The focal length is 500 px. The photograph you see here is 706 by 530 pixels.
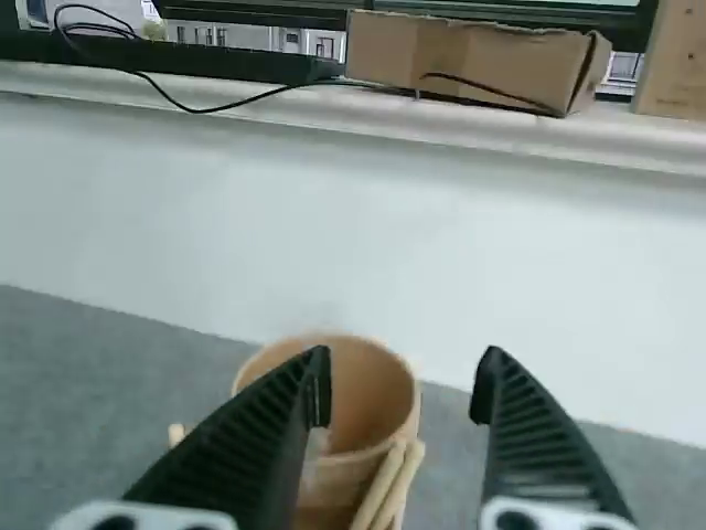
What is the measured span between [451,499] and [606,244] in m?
0.226

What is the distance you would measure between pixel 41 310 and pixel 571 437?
1.936 feet

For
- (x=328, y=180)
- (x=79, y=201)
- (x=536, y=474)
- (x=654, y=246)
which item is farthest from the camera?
(x=79, y=201)

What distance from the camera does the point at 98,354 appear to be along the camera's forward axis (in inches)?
18.76

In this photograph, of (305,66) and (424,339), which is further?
(424,339)

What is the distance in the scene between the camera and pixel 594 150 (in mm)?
346

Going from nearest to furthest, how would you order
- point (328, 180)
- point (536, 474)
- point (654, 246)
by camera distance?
point (536, 474), point (654, 246), point (328, 180)

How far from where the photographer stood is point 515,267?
419 mm

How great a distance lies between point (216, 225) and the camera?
491 mm

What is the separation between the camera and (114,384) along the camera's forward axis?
440 mm

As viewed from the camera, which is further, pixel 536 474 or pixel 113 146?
pixel 113 146

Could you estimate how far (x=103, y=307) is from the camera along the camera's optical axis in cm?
55.2

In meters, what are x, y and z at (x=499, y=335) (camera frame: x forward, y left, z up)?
(0.446, -0.119, -0.062)

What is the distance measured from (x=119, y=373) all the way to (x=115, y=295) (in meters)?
0.138

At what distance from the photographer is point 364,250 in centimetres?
45.6

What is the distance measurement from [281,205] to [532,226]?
0.730 ft

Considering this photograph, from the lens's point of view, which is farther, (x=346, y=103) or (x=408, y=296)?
(x=408, y=296)

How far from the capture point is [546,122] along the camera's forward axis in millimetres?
344

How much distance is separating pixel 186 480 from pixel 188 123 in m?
0.433

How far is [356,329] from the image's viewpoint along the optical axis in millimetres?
490

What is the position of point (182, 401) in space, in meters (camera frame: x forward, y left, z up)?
(0.428, 0.157, -0.117)

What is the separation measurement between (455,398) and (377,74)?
0.949 feet

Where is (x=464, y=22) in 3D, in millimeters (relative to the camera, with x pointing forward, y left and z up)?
(350, -69, 170)
